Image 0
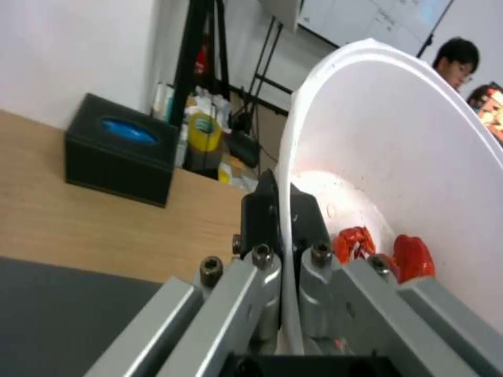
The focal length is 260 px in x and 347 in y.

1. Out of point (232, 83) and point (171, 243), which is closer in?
point (171, 243)
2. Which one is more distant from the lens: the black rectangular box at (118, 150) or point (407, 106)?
the black rectangular box at (118, 150)
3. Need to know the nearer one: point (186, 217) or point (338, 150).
point (338, 150)
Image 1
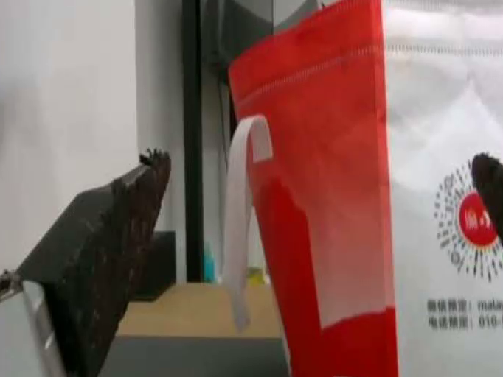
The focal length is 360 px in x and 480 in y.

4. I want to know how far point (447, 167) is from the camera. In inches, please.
~7.0 inches
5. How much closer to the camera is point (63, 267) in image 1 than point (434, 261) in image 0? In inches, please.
5.8 inches
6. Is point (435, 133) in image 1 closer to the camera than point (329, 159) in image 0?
yes
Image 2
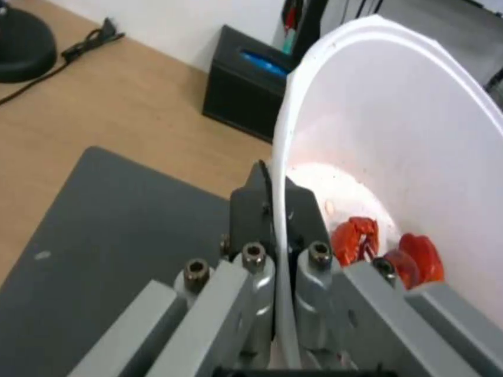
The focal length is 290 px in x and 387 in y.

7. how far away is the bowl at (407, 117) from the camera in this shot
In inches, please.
~8.3 inches
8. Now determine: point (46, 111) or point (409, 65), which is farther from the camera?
point (46, 111)
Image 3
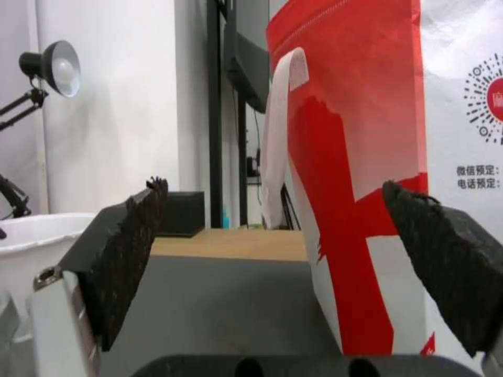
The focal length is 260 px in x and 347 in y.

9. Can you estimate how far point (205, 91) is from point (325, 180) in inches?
~38.9 inches
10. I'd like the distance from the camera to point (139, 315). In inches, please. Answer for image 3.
~14.8 inches
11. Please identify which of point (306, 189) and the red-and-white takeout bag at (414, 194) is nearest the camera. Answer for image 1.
the red-and-white takeout bag at (414, 194)
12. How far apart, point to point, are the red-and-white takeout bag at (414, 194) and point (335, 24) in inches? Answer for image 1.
~3.4 inches
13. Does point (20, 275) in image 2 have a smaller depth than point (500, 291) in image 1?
no
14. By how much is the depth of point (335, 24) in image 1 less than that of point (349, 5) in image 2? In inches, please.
92.7 inches
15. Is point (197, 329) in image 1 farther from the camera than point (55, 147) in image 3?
no
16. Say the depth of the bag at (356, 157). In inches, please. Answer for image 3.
~7.4 inches
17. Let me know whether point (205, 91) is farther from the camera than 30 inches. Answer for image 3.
yes
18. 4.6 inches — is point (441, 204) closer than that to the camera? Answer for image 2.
no
